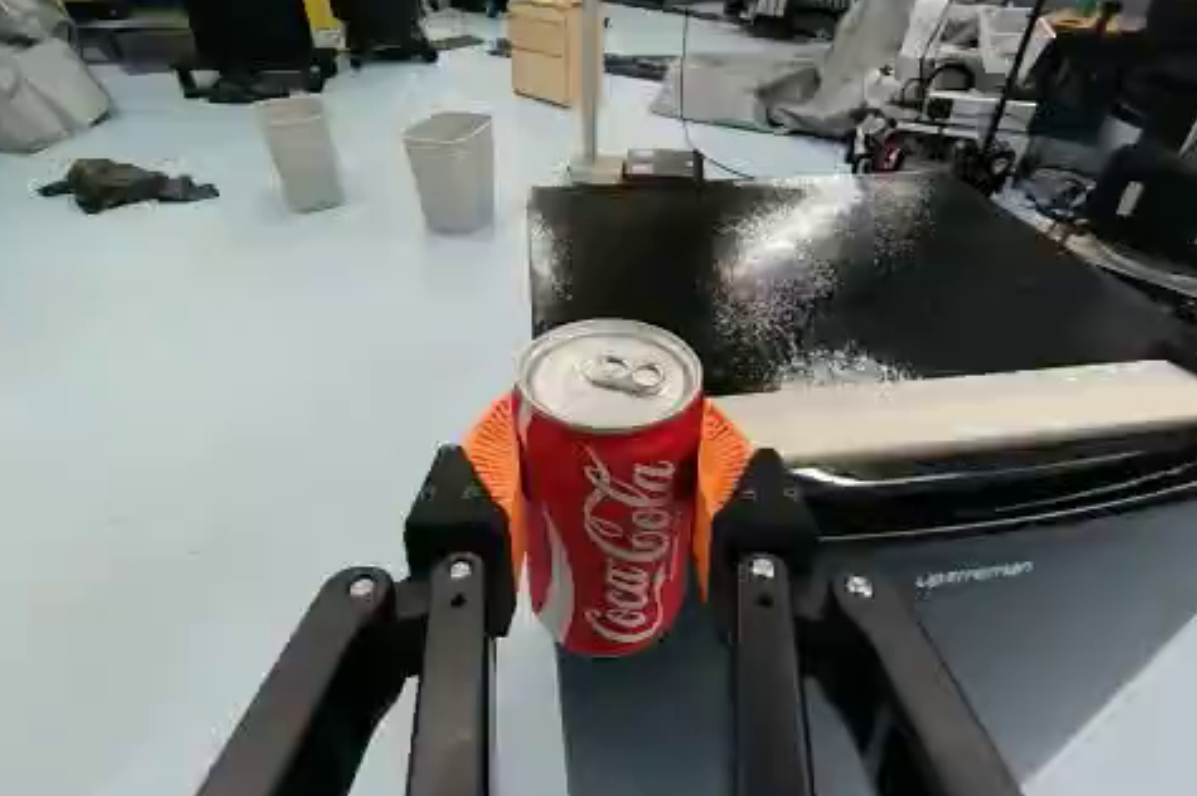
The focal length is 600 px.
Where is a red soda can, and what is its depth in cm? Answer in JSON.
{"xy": [613, 537], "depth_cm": 19.0}
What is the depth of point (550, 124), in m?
3.468
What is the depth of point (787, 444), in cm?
33.4
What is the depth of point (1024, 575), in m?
0.349
